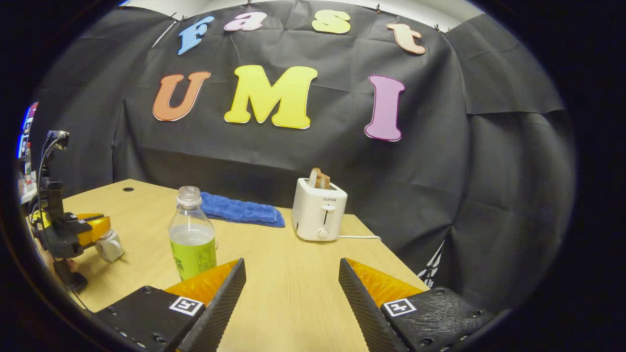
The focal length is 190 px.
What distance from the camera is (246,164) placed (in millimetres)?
711

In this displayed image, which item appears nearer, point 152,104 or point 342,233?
point 342,233

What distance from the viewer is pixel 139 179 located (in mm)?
726

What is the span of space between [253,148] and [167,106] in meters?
0.593

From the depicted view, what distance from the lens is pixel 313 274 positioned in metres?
0.349

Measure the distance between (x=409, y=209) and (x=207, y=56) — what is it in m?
1.287

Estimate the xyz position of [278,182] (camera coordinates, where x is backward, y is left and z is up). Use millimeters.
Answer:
(-728, 136, -27)

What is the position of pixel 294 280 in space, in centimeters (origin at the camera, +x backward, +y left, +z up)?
(-31.7, 3.2, -23.5)

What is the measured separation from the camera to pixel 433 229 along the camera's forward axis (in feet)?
2.159

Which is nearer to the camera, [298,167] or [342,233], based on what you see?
[342,233]

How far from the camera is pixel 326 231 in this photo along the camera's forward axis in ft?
1.623

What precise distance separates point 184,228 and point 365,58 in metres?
0.922

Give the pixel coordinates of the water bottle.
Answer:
[192, 234]

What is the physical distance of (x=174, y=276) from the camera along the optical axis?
0.220 meters

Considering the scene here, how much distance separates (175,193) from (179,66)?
815mm

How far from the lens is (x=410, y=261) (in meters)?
0.700

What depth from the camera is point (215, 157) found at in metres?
0.714
